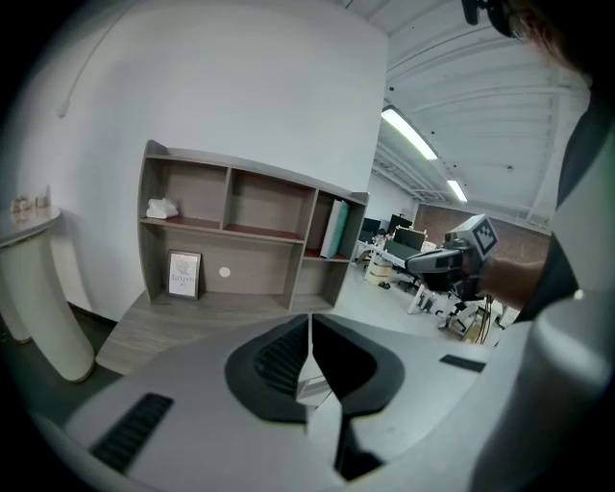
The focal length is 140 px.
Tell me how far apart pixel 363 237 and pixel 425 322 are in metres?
2.26

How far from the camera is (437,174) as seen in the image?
104.41 inches

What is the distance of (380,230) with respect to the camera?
3.78m

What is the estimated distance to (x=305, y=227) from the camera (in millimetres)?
577

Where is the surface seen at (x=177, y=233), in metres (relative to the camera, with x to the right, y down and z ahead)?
(-0.555, -0.047, 0.482)

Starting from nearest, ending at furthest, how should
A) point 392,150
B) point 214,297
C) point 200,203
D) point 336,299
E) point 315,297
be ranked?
1. point 200,203
2. point 214,297
3. point 336,299
4. point 315,297
5. point 392,150

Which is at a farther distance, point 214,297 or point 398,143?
point 398,143

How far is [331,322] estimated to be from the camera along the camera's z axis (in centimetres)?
9.3

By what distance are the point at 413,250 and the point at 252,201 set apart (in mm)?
2663

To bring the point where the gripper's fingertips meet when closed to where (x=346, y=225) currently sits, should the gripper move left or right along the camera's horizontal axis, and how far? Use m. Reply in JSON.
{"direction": "right", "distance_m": 0.183}

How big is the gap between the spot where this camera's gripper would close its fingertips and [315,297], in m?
0.74

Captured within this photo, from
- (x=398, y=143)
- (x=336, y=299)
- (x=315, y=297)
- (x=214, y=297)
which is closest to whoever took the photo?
(x=214, y=297)

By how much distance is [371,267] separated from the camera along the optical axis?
3.15 metres

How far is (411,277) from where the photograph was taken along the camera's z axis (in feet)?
12.96

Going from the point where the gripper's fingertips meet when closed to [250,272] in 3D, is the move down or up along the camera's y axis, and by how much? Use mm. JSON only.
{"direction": "down", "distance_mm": 78}

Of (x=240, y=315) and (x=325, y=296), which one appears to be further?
(x=325, y=296)

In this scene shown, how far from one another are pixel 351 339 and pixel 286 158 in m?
0.65

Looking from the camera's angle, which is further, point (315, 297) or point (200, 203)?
point (315, 297)

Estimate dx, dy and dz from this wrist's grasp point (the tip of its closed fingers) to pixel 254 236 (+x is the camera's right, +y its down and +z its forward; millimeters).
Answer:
(-201, -82, 376)

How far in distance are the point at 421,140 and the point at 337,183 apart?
1.86 meters

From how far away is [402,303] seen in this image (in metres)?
2.42

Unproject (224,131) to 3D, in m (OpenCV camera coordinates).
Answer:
(-0.333, -0.448, 0.430)

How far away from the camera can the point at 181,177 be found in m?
0.43

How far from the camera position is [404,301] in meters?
2.50

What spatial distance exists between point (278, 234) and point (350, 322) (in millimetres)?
501

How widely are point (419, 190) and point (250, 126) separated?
5.43 metres

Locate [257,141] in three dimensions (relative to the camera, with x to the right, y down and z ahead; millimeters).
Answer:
(-211, -417, 491)
